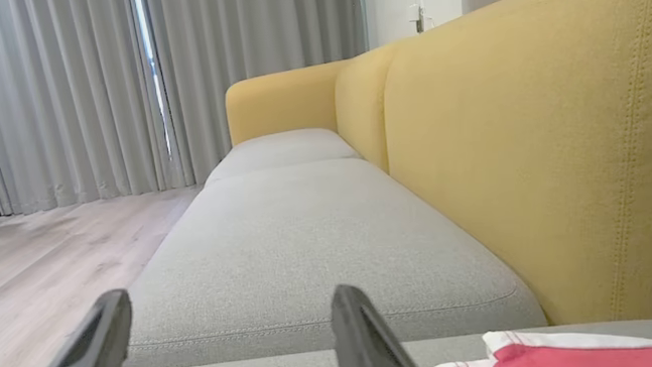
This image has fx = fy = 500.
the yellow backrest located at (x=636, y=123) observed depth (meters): 0.53
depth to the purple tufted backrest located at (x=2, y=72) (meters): No purple tufted backrest visible
